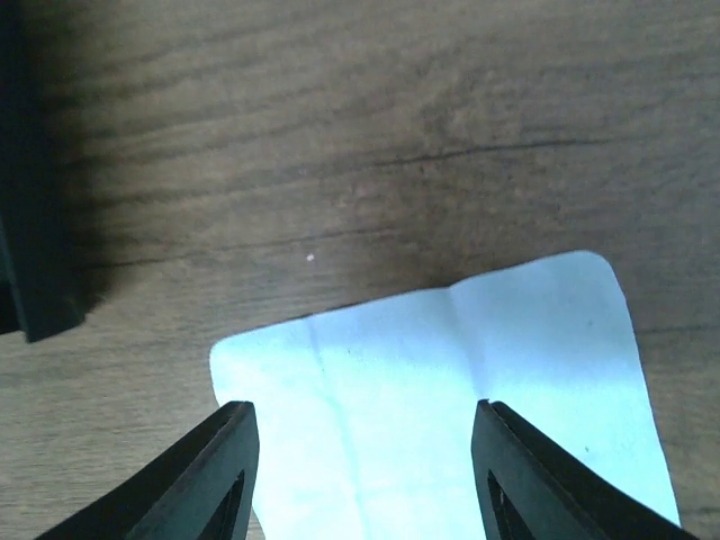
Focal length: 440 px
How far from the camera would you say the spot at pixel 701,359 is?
Somewhere near 12.9 cm.

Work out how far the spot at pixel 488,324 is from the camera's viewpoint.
The camera is 13.9 cm from the spot at pixel 488,324.

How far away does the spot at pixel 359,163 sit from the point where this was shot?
Maybe 14.1 cm.

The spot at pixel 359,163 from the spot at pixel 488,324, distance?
Best guess: 6.6 cm.

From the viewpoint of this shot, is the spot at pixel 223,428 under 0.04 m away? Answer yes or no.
No.

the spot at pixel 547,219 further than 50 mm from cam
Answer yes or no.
Yes.

